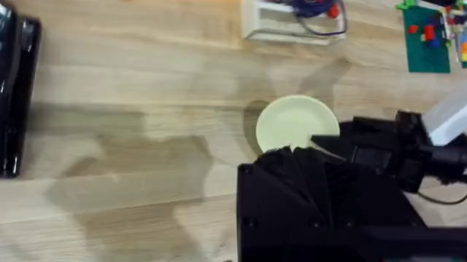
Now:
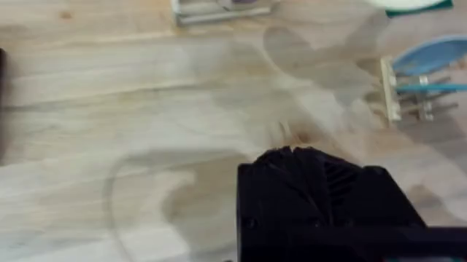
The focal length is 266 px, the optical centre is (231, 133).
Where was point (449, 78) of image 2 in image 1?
hidden
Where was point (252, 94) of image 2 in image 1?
hidden
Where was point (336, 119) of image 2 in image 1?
hidden
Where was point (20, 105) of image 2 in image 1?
[61, 103]
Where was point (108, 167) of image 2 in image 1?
[159, 189]
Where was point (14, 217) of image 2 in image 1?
[42, 243]
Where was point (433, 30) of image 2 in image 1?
[435, 90]
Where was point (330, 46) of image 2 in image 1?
[366, 90]
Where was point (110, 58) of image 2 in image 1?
[172, 62]
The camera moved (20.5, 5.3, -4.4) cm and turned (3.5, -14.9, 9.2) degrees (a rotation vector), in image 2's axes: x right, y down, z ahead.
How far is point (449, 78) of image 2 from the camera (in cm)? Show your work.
Same point in image 1: hidden, so can't triangulate
Depth ~ 53.4 cm
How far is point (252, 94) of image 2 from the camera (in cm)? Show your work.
Same point in image 1: hidden, so can't triangulate
Depth ~ 47.1 cm
